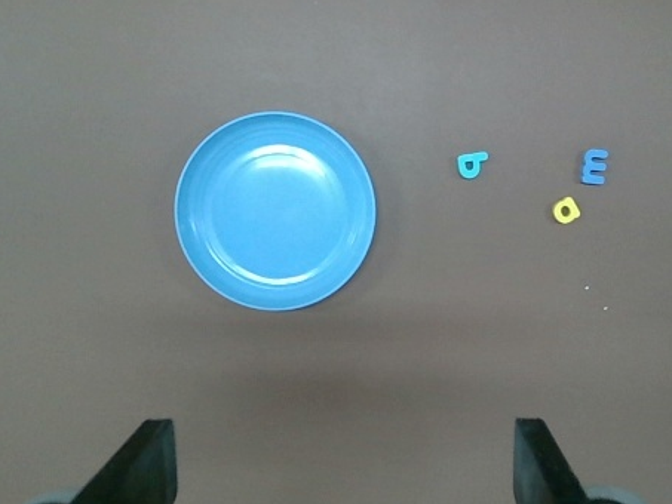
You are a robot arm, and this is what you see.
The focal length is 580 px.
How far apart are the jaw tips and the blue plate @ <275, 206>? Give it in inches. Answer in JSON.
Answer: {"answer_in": 17.3}
